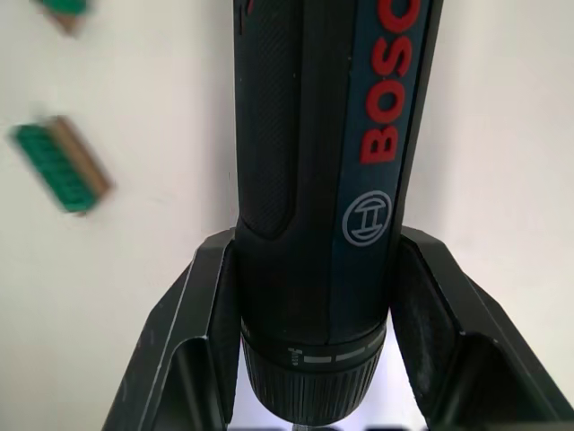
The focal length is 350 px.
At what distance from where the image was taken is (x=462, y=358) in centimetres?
6.1

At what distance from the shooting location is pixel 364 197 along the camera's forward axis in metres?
0.065

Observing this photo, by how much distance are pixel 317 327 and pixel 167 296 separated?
0.032 m

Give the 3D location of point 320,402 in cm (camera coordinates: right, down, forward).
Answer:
(0.9, 4.7, 8.7)

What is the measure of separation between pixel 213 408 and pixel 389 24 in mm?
75

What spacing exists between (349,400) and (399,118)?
0.071 metres

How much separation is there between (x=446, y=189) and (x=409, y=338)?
0.265ft

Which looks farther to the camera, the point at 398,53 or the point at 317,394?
the point at 317,394

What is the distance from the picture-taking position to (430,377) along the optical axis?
6.8 centimetres

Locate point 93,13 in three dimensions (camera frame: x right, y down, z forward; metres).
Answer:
(-0.096, -0.099, 0.173)

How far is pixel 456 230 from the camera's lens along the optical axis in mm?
140

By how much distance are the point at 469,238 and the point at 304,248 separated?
0.330 feet

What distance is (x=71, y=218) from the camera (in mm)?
198

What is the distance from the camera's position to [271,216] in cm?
6.9

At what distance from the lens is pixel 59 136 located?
181mm

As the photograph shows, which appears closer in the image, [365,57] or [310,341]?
[365,57]

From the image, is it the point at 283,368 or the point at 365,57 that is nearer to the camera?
the point at 365,57

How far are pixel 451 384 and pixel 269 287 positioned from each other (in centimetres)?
3.9

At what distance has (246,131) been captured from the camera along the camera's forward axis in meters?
0.070

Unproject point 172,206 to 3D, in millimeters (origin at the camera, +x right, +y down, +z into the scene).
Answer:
(-58, -3, 179)

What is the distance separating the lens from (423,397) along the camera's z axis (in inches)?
2.78
